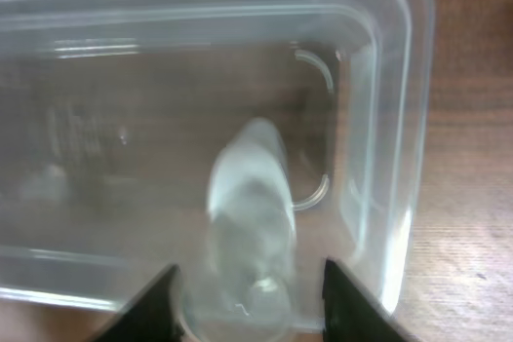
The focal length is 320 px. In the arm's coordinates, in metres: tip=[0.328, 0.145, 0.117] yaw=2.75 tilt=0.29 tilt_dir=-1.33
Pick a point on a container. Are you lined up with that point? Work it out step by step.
Container: pixel (101, 85)
Spot straight below the gripper: (271, 181)
Gap right in the image ≈ -0.120 m
Gap up in the image ≈ 0.064 m
Image right, in the arm's axes = (cos(yaw), sin(yaw)) = (cos(2.75), sin(2.75)) = (-0.924, 0.382)
Image up, in the arm's axes = (-sin(yaw), cos(yaw)) = (-0.382, -0.924)
Move = gap right · image right + gap up · image up = -0.120 · (-0.924, 0.382) + 0.064 · (-0.382, -0.924) = (0.086, -0.105) m
New position = tip + move = (0.328, 0.145) + (0.086, -0.105) = (0.414, 0.040) m
Length of the move = √(0.086² + (-0.105)²) = 0.136 m
Lined up (within 0.02 m)? 0.136 ≥ 0.02, so no
